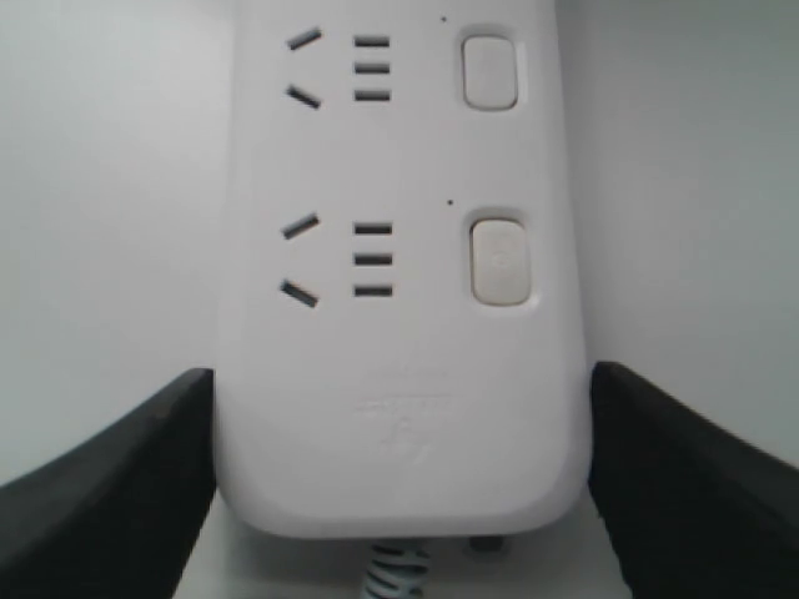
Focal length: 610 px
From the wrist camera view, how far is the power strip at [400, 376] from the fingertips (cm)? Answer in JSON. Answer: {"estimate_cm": 1.9}
